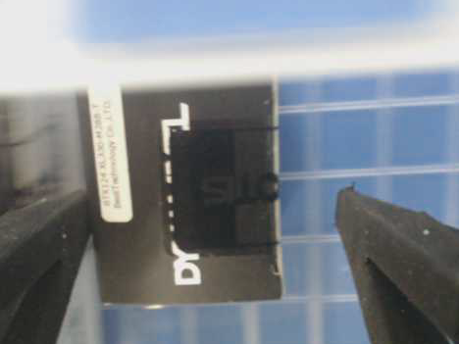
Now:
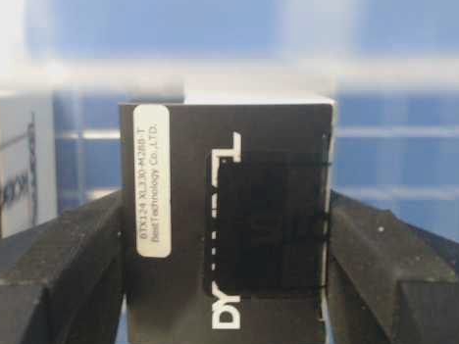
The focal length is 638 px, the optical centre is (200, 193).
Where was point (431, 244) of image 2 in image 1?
on the gripper
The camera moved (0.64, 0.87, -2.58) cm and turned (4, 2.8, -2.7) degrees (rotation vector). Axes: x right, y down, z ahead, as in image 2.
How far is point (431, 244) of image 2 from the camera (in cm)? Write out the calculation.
Match in image 1: it moves with the camera, so can't triangulate
Estimated depth: about 10.4 cm
